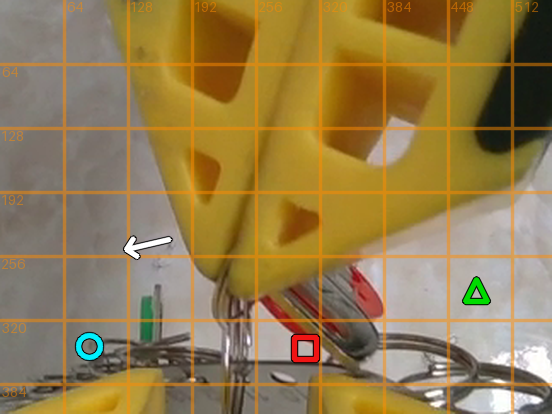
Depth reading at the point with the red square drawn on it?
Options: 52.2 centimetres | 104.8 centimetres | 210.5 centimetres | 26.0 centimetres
26.0 centimetres
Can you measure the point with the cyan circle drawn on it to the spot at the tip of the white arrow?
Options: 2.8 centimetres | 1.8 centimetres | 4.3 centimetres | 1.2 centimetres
4.3 centimetres
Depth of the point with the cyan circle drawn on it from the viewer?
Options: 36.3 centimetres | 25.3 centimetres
25.3 centimetres
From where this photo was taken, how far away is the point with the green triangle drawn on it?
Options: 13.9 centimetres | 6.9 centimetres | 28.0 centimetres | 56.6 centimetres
28.0 centimetres
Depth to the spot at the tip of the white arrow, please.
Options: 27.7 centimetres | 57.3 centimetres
27.7 centimetres
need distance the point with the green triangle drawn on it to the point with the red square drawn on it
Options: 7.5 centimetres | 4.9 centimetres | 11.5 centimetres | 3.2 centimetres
7.5 centimetres
